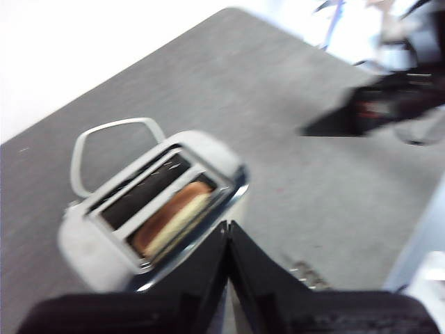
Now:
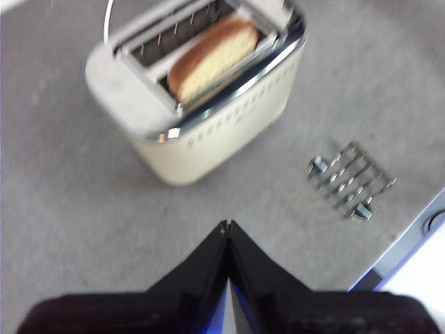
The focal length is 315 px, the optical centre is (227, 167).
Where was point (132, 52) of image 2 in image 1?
[102, 213]
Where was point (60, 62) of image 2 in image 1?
[28, 204]
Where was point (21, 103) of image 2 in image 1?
out of view
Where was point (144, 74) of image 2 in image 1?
[113, 234]
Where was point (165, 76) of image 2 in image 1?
[133, 236]
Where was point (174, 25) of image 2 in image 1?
[138, 183]
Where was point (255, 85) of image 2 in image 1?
hidden
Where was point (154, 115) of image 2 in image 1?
[123, 274]
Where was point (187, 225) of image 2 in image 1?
out of view
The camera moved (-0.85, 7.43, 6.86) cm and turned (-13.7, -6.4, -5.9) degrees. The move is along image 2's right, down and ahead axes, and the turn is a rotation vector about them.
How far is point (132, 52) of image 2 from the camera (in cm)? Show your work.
In image 1: (102, 213)
Lens distortion: small
With the camera's turn undone = (102, 213) rotated by (13.7, 6.4, 5.9) degrees = (141, 126)
Shift in y = 126 - 52 = 74 px
Pixels from centre = 126 - 167 = -41 px
Depth = (focal length * move down - pixels from centre * move ahead) / shift = (315 * 7.43 - (-41) * 6.86) / 74 = (2340.45 - (-281.26)) / 74 = 2621.71 / 74 = 35.4 cm
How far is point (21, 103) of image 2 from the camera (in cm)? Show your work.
In image 1: out of view, so can't triangulate
Depth by eye: about 53.9 cm
